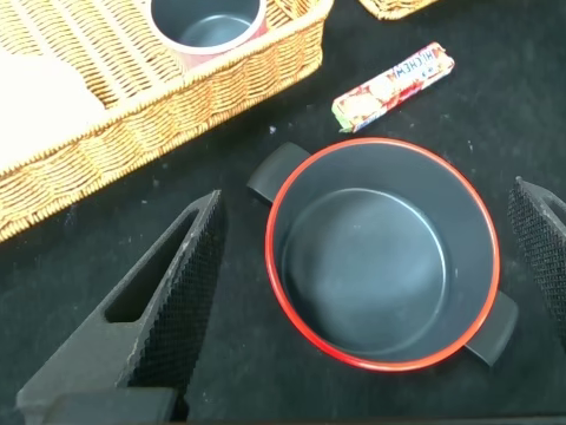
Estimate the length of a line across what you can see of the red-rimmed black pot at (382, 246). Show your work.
Physical span ≈ 14.2 cm
Edge pixels: (266, 264), (496, 244)
Apparent span = √((496 - 266)² + (264 - 244)²) = 231 px
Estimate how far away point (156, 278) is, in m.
0.08
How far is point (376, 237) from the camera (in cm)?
30.0
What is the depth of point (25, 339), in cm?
24.7
